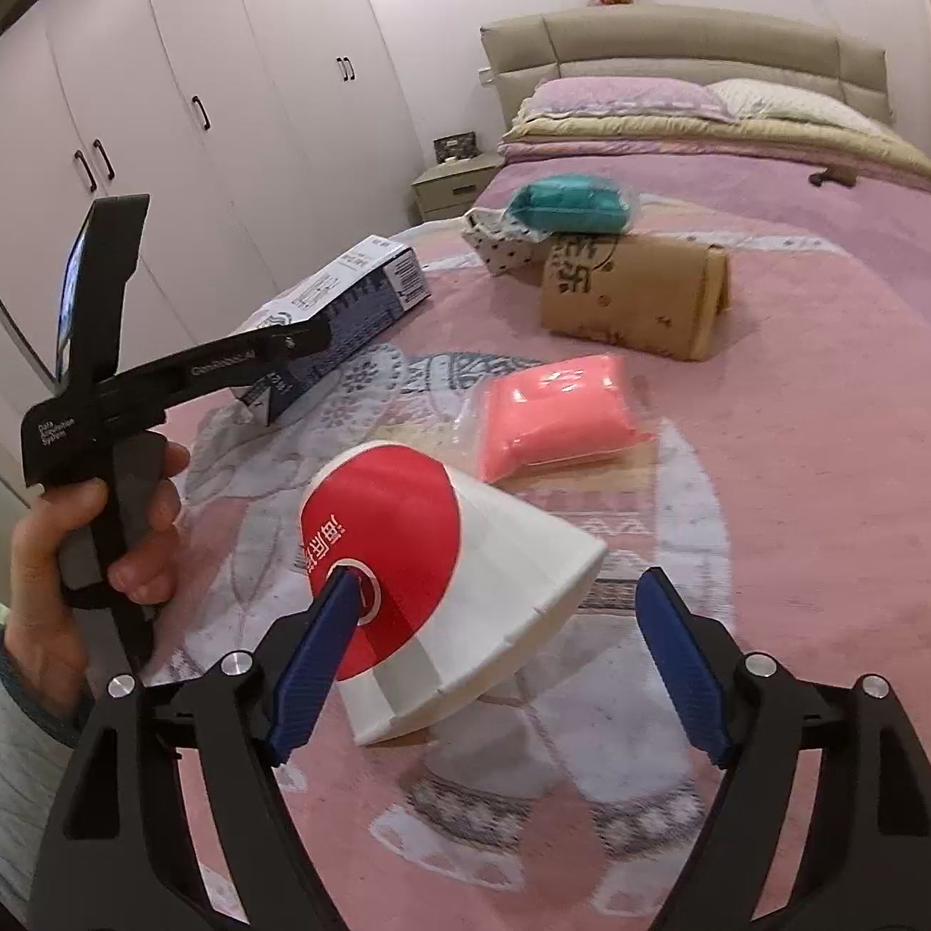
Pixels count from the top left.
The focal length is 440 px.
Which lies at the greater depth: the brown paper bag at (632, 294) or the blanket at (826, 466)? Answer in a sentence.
Of the brown paper bag at (632, 294) and the blanket at (826, 466), the one farther from the camera is the brown paper bag.

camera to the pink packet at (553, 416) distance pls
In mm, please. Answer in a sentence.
Seen from the camera, the pink packet at (553, 416) lies at a depth of 147 millimetres.

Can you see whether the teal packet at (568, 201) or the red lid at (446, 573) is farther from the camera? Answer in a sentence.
Between the teal packet at (568, 201) and the red lid at (446, 573), the greater distance from the camera belongs to the teal packet.

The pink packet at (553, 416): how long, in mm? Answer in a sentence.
Taking its longest dimension, the pink packet at (553, 416) measures about 57 millimetres.

